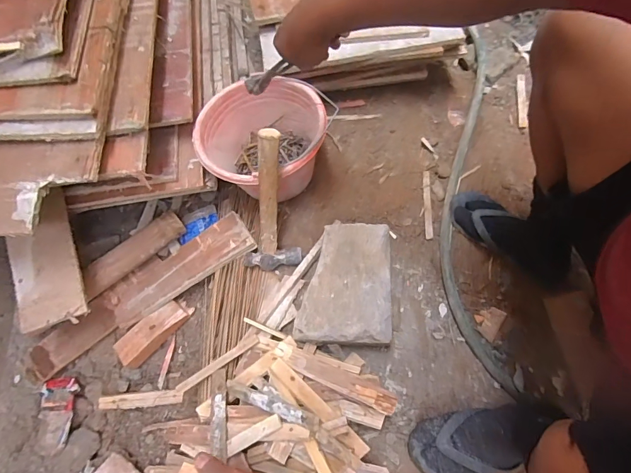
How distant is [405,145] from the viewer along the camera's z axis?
905mm

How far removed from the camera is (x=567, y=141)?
1.404ft

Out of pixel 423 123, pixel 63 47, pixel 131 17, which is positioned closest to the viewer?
pixel 63 47

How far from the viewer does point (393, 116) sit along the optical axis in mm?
930

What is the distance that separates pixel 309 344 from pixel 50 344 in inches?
20.94

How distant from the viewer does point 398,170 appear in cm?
85.7

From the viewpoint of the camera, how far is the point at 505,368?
681 millimetres

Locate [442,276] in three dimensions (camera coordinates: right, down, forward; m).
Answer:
(0.262, 0.082, 0.764)

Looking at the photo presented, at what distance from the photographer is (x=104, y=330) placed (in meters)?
0.796

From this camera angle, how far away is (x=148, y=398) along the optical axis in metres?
0.735

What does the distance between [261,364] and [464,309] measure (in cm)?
40.0

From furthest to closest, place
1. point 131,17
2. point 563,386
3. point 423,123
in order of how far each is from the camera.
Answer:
1. point 423,123
2. point 131,17
3. point 563,386

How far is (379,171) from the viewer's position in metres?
0.864

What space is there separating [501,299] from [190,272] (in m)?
0.623

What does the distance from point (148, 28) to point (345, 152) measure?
453 mm

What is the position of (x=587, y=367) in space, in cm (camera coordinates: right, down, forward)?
(49.6, 23.9, 66.6)

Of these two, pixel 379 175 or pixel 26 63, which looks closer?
pixel 26 63

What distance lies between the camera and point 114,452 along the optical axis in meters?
0.721

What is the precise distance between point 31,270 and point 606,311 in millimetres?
866

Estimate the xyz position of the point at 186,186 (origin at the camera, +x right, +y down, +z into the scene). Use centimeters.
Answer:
(-24.8, -9.6, 74.6)

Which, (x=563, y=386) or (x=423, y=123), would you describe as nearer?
(x=563, y=386)

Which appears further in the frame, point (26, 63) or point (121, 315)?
point (121, 315)

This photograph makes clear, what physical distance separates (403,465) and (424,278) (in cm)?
34.0
